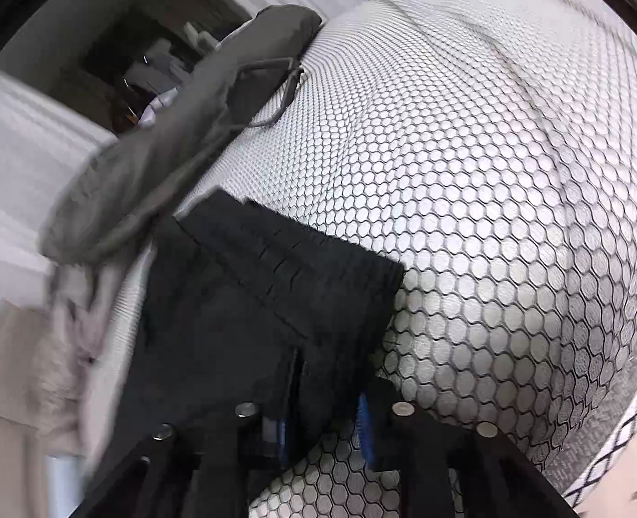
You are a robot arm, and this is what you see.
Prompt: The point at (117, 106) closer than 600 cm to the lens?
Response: yes

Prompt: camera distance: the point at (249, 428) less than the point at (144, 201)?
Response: yes

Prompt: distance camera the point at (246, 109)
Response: approximately 41.7 cm

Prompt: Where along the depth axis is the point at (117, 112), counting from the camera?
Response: approximately 239.5 cm

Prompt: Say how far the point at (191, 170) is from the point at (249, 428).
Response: approximately 48.7 cm

